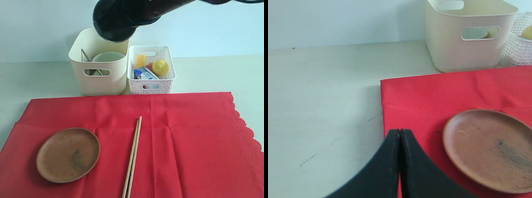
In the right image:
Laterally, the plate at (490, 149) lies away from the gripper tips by 5.1 in to the right.
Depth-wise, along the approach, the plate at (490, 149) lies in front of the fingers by 5.7 in.
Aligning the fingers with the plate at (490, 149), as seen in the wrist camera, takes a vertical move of 4.3 in down.
